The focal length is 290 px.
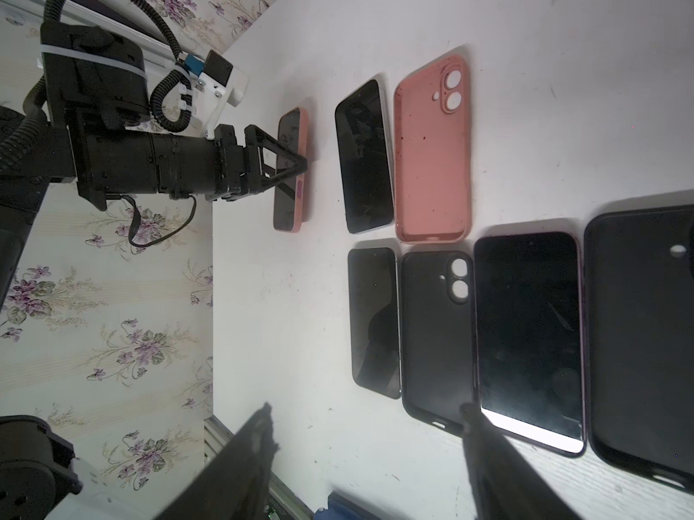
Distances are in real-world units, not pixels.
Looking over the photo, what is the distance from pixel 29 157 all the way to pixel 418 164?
32.0 centimetres

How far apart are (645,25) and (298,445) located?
1.746 ft

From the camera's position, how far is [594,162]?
187mm

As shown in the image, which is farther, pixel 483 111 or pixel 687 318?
pixel 483 111

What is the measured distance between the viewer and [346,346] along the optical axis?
1.176ft

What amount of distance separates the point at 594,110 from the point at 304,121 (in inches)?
11.68

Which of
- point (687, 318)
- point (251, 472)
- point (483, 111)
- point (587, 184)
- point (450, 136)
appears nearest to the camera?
point (251, 472)

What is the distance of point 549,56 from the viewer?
0.205m

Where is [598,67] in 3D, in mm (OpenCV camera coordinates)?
(168, -119, 185)

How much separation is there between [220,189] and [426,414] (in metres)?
0.306

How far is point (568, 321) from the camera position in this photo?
0.637 ft

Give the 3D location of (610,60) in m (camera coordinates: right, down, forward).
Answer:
(0.172, -0.122, 0.181)

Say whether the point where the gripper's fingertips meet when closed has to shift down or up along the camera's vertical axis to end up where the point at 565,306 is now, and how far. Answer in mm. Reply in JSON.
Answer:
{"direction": "up", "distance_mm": 20}

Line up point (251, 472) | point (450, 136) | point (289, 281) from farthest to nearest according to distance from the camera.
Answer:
point (289, 281) → point (450, 136) → point (251, 472)

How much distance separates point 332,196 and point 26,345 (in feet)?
1.872

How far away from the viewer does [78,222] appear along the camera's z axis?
554 mm

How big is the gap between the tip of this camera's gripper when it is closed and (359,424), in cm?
28.1

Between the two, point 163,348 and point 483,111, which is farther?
point 163,348

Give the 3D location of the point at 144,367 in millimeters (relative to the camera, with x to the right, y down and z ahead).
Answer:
(-415, 206, 626)

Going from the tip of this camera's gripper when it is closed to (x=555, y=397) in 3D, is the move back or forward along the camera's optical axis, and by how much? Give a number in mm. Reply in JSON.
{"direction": "forward", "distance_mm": 105}

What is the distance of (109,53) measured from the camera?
0.264 metres

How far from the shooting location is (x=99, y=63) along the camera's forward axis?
0.260 m

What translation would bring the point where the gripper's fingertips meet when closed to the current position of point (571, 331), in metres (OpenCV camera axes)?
(0.149, -0.004, 0.098)

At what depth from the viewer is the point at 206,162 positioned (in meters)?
0.315

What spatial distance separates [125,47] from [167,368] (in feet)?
1.906

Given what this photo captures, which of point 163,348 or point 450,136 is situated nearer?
point 450,136

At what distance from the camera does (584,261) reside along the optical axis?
188 millimetres
